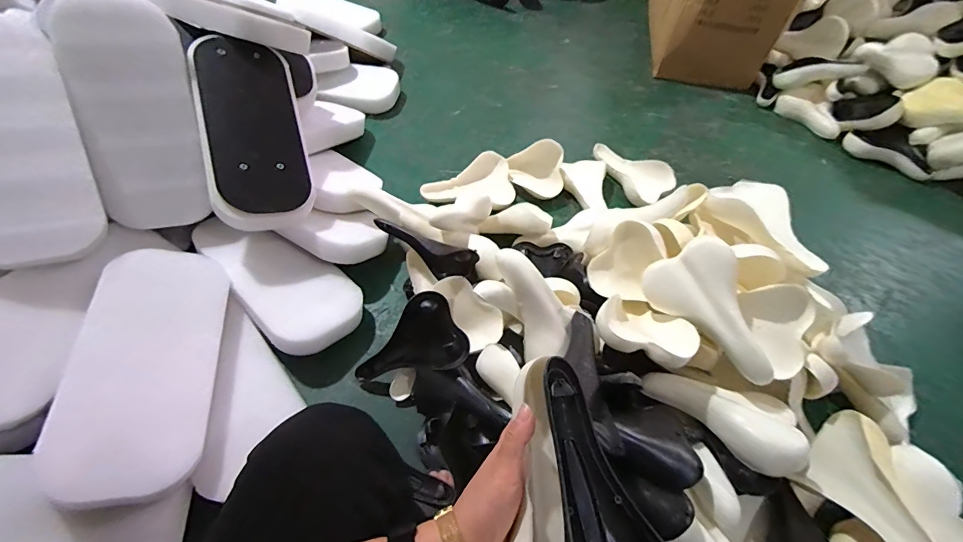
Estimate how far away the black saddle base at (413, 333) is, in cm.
80.7
